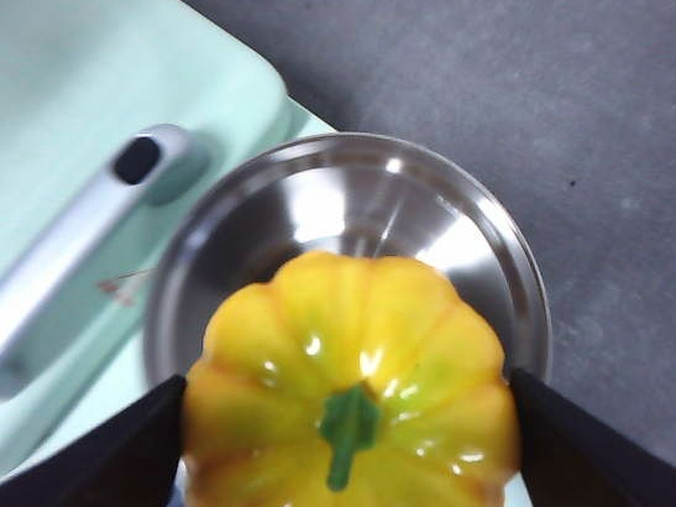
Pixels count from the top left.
The point at x=381, y=74 is more remote from the camera than the small steamer near x=349, y=215 by 15.9 cm.
Along the camera's viewing axis, the point at x=136, y=218 is 26.6 cm out.
The straight-line distance between the point at x=127, y=505 and the pumpkin near x=354, y=440 is 4.1 cm.
From the camera's viewpoint, the closer of the point at x=71, y=267 and the pumpkin near x=354, y=440 is the pumpkin near x=354, y=440.
The distance between the lens and the point at x=59, y=57 is 28.7 cm.
The point at x=208, y=194 is at a depth of 21.1 cm.
The point at x=127, y=505 has a depth from the camera of 9.5 cm.
